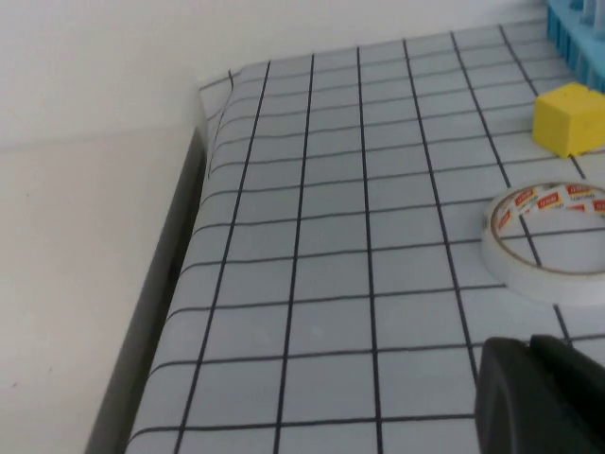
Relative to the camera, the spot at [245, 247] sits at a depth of 15.7 inches.
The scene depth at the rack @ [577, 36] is 17.5 inches.
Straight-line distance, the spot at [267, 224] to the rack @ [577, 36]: 11.0 inches.
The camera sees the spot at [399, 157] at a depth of 17.8 inches.
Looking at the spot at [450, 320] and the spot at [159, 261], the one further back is the spot at [159, 261].
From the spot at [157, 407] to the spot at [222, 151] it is 10.4 inches.
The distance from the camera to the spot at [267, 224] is 16.3 inches.
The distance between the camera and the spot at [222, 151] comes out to 20.1 inches.
